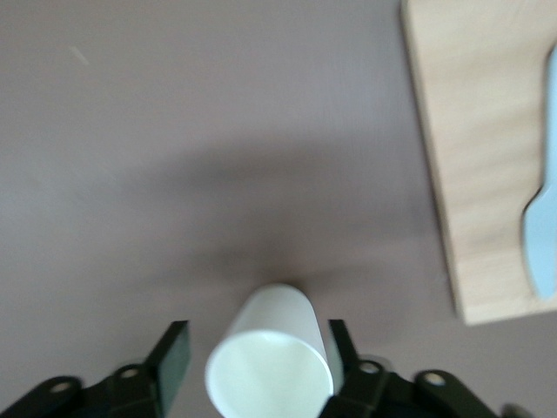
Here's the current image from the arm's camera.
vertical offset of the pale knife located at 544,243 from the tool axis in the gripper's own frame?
Up 1.1 inches

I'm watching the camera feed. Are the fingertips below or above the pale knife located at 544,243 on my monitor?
Below

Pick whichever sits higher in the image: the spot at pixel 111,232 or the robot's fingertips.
The spot at pixel 111,232

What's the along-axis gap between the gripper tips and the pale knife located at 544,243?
2.7 inches

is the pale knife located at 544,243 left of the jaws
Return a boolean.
False

